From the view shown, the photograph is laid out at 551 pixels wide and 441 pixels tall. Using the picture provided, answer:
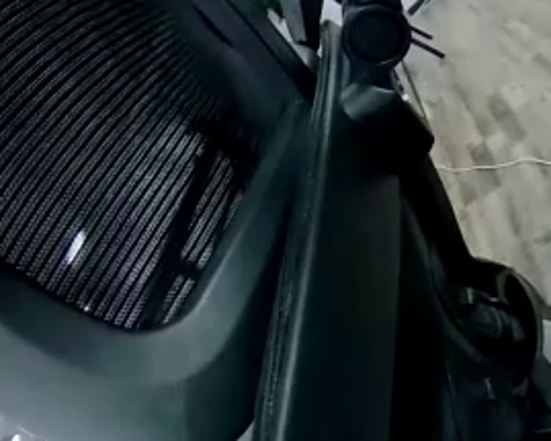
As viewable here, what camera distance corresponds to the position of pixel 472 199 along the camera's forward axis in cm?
126.0

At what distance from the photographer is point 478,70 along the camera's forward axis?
1665 millimetres

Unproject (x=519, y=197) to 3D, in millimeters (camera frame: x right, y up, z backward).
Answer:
(939, 153, -1047)

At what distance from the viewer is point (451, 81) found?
6.081 feet

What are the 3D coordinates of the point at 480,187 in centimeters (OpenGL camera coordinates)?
(89.2, 19.7, -125.4)

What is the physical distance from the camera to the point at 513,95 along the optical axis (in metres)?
1.33

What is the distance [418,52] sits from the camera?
2.43m

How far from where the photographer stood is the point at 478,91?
157.9 centimetres

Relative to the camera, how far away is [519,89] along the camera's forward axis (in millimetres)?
1316

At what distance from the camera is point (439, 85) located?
76.85 inches

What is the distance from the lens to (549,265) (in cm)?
80.9
